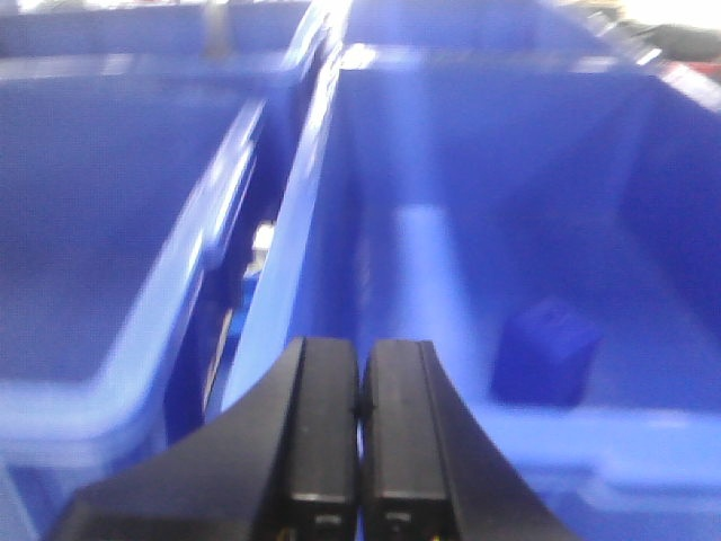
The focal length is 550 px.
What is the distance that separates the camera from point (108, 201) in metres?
0.52

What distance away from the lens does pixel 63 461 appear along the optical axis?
18.8 centimetres

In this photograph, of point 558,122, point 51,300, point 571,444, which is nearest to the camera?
point 571,444

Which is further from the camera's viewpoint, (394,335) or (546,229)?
(546,229)

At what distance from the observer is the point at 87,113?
47.3cm

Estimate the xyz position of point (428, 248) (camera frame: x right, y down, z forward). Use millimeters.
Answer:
(83, 2, 576)

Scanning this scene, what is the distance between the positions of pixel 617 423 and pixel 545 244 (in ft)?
1.39

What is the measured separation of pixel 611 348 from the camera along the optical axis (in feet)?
1.49

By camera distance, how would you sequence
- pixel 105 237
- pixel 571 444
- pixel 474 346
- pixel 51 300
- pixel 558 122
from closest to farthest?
pixel 571 444 → pixel 474 346 → pixel 51 300 → pixel 105 237 → pixel 558 122

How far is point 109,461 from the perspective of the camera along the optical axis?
0.19m

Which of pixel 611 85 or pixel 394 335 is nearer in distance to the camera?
pixel 394 335

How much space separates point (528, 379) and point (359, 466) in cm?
30.9

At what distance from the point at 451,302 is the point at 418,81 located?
0.756ft

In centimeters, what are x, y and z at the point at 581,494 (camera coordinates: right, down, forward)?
(7.5, 7.9, 18.0)

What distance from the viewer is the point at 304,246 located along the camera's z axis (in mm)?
273

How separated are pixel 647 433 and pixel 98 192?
47.4 centimetres

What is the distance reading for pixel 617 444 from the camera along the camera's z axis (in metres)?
0.18

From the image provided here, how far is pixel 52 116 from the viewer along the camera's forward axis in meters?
0.47

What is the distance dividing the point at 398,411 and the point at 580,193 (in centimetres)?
59.0

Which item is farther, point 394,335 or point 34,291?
point 34,291

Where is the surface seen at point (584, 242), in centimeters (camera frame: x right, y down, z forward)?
(24.7, -0.4, 58.9)

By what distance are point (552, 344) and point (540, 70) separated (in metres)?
0.32

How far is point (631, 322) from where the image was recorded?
1.579 ft
